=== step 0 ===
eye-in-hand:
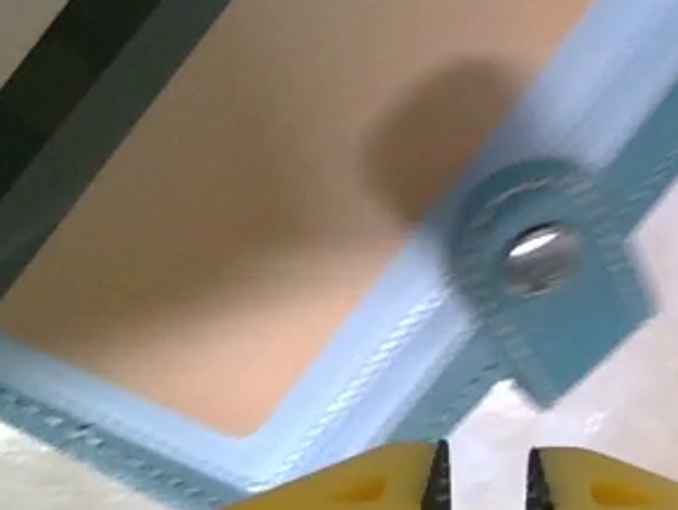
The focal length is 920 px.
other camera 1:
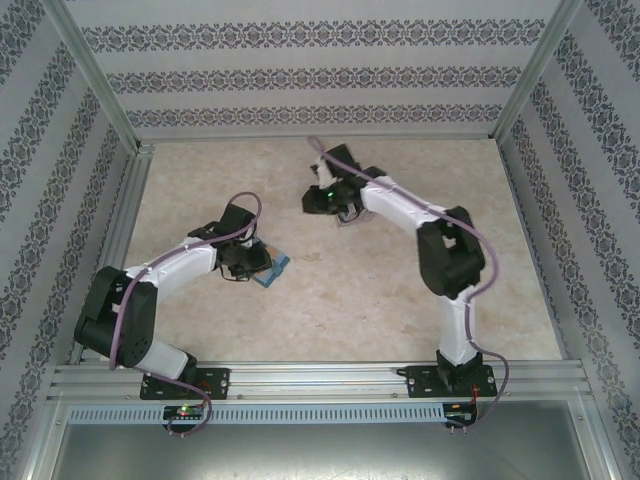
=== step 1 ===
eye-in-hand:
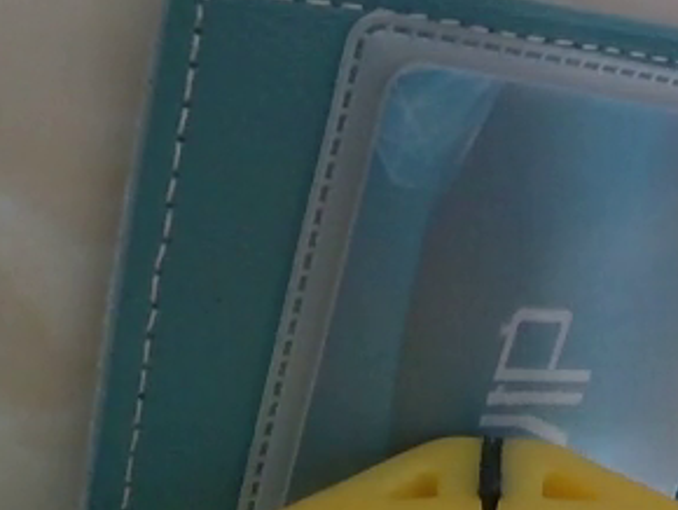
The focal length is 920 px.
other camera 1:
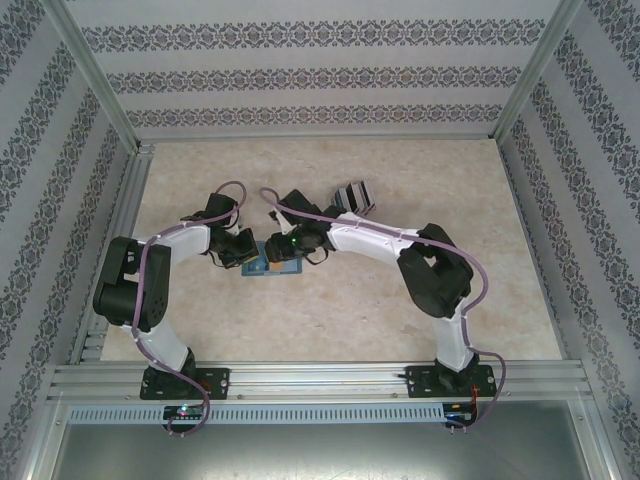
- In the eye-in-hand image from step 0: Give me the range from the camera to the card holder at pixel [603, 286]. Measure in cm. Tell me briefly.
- About 11.8 cm from the camera.
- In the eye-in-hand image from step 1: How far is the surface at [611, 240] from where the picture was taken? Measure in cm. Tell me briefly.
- Depth: 9.0 cm.
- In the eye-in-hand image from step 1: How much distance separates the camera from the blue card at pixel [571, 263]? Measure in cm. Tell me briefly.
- Approximately 9.0 cm.
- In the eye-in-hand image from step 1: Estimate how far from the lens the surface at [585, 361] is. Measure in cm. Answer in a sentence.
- Its depth is about 9.5 cm.
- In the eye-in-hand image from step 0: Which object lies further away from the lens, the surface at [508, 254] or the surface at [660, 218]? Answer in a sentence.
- The surface at [660, 218], it's more distant.
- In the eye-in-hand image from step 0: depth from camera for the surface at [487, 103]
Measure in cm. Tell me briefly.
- Approximately 11.4 cm.
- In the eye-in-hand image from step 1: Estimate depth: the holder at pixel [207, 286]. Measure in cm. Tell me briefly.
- Roughly 8.3 cm.
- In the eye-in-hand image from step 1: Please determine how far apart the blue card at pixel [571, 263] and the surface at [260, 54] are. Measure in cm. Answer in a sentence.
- The distance is about 3.7 cm.
